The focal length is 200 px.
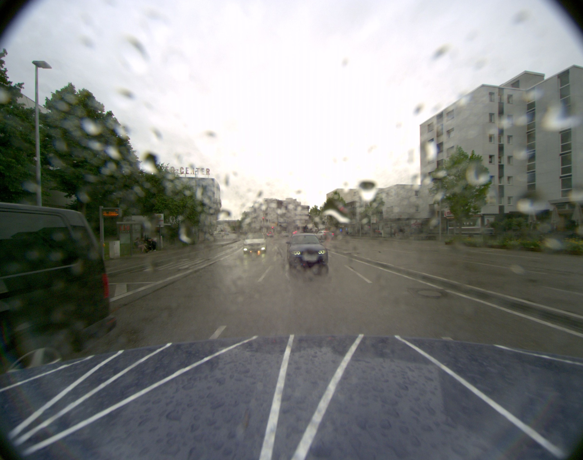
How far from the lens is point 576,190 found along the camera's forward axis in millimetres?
23904

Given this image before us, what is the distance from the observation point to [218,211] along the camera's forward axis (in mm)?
41146

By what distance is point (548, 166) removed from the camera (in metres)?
26.1

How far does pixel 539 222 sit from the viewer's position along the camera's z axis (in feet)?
73.6

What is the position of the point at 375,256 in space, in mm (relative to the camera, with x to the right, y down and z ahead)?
(4770, 1396, 11773)

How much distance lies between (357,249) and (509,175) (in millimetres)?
28683

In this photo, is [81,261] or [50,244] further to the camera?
[81,261]

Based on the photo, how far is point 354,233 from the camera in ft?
169

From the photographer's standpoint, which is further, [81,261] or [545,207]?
[545,207]

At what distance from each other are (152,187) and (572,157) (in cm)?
4890

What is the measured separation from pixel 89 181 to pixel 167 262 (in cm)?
1539

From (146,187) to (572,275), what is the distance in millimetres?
34426

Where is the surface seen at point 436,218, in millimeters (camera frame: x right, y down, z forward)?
(23159, -2198, 33059)

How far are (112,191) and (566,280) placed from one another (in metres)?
34.4

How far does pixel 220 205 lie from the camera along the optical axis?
44.8m

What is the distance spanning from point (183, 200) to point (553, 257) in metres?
29.1

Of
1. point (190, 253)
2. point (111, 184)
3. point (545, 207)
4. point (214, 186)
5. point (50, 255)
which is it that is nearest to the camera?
point (50, 255)

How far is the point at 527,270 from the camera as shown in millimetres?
7003

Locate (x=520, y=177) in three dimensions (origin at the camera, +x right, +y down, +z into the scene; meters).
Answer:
(31.31, -7.50, 28.12)

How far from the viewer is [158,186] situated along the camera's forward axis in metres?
23.7

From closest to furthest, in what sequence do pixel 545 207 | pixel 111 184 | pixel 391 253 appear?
pixel 391 253
pixel 111 184
pixel 545 207

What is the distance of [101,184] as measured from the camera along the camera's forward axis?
63.3 ft

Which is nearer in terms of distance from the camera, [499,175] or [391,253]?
[391,253]
